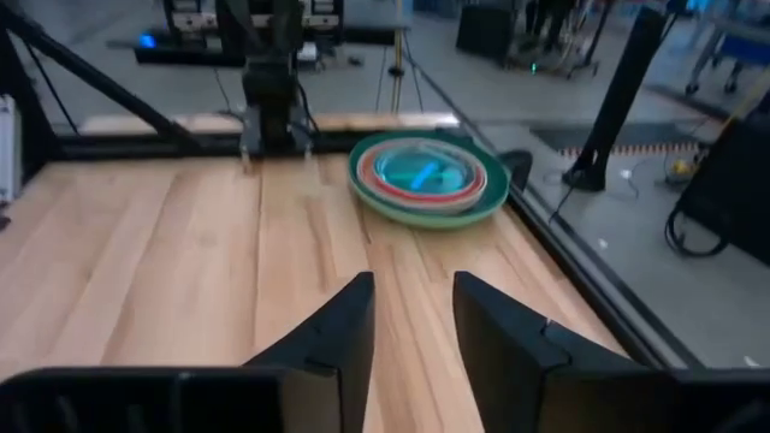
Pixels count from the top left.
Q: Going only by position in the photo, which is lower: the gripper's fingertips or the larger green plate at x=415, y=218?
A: the gripper's fingertips
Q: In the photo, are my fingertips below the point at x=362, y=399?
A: no
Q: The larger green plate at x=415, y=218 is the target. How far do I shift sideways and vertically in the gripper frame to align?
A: right by 3.2 cm / down by 12.8 cm
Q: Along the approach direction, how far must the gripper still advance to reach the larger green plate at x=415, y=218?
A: 39.5 cm
